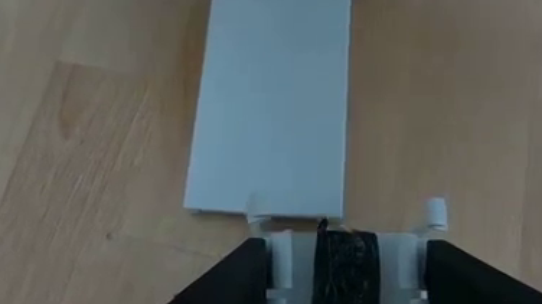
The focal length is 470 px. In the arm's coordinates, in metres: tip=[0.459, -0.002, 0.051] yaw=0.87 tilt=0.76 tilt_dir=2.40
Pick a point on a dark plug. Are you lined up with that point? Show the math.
Dark plug: at (343, 298)
Going straight down, the gripper lands at: (340, 258)
Gap right in the picture: about 0.001 m
Gap up in the picture: about -0.009 m
Picture right, in the arm's axes = (cos(yaw), sin(yaw)) = (cos(0.87), sin(0.87)) = (0.645, 0.764)
Picture up, in the arm's axes = (-sin(yaw), cos(yaw)) = (-0.764, 0.645)
Move = gap right * picture right + gap up * picture up = 0.001 * (0.645, 0.764) + (-0.009) * (-0.764, 0.645) = (0.008, -0.005) m
Target = tip + move = (0.459, -0.002) + (0.008, -0.005) = (0.467, -0.007) m
Distance to move = sqrt(0.008^2 + (-0.005)^2) = 0.009 m
Lined up (within 0.02 m)? 0.009 < 0.02, so yes
